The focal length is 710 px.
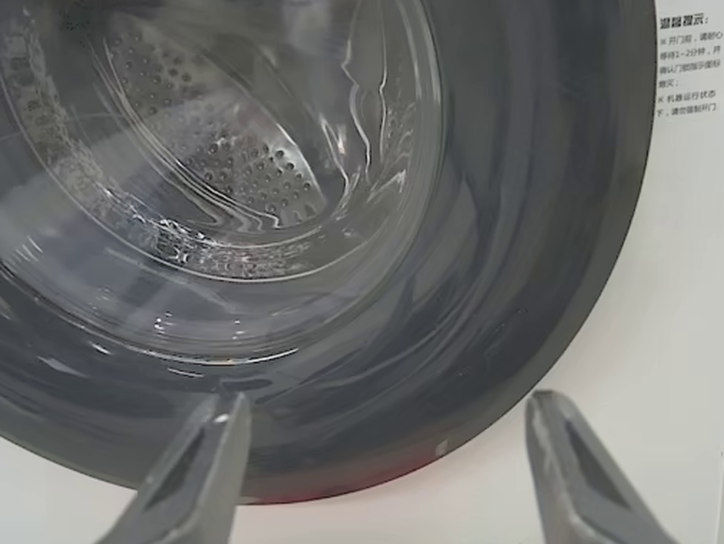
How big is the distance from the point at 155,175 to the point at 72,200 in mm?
55

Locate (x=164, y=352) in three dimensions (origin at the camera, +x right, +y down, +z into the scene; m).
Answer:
(-0.126, 0.052, 0.458)

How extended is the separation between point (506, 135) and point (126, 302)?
0.865 feet

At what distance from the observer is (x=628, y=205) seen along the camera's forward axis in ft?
1.179

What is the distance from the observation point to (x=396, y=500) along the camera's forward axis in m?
0.479

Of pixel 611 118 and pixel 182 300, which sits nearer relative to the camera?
pixel 611 118

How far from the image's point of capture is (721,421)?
1.431ft

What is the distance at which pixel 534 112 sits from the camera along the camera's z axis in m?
0.350

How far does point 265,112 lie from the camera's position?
443 mm

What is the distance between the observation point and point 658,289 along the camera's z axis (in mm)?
401

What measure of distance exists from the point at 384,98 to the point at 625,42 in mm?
127

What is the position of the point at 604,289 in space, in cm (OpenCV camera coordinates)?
(13.0, 0.9, 37.8)

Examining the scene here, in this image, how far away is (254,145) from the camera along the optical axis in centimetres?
45.3

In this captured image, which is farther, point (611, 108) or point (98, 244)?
point (98, 244)

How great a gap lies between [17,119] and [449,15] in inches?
10.38

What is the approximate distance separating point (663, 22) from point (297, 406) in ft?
0.925

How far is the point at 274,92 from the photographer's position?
0.436m

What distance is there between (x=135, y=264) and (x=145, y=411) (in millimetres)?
96

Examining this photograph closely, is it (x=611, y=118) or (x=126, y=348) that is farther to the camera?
(x=126, y=348)

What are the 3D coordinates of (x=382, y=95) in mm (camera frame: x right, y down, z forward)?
(11, -92, 401)

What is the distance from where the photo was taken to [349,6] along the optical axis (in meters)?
0.389
